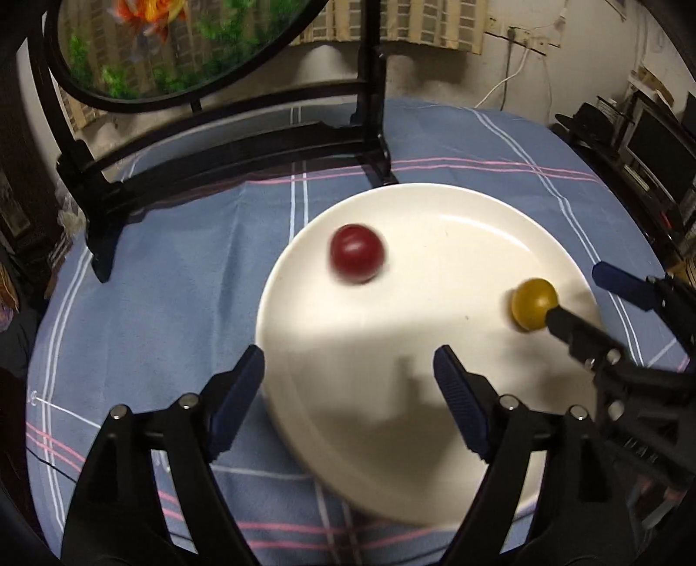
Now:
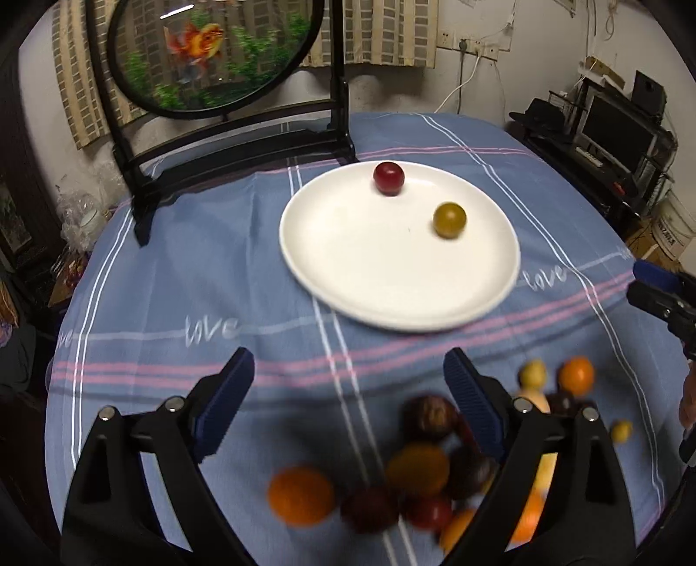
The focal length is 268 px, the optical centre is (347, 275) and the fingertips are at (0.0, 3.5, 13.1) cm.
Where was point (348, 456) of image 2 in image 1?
out of view
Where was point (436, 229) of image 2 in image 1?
[514, 318]
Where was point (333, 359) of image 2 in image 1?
[331, 531]
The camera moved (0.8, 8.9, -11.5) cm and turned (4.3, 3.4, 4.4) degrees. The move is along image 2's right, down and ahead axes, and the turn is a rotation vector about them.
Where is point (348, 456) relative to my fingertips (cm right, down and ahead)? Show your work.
Same point in image 1: out of view, so can't triangulate
Depth by eye ~ 16.1 cm
Right of the camera ~ 0.1 cm
Down from the camera ~ 13.1 cm
Offset = (right, down, depth) - fingertips = (0.1, 13.1, 16.1) - (0.0, 3.5, 13.1) = (0.1, 9.6, 3.0) cm
If I closed now, would that point be between the fingertips? no
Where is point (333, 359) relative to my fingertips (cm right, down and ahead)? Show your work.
Same point in image 1: (331, 531)
Lens distortion: too large to triangulate
Depth by eye ~ 20.6 cm
Right of the camera ~ -1.1 cm
Down from the camera ~ 6.7 cm
Offset = (right, down, depth) - fingertips = (-1.1, 6.7, 20.6) - (0.0, 3.5, 13.1) = (-1.1, 3.2, 7.5) cm
If I closed now, would that point be between the fingertips? no
